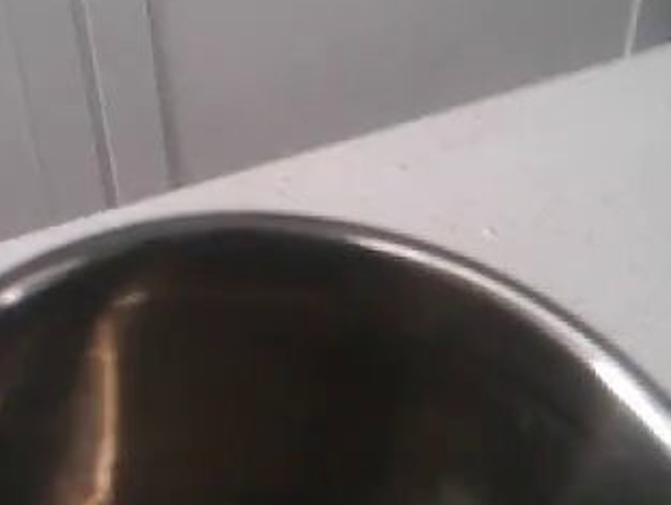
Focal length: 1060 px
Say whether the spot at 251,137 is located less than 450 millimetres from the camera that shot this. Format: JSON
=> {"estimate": false}
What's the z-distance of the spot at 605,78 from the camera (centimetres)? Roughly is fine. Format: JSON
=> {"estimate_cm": 59}
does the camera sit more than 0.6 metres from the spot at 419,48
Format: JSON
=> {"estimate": true}
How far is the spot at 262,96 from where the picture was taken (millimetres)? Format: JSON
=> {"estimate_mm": 1043}
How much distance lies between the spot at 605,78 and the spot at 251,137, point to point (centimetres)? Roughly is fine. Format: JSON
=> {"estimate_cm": 52}
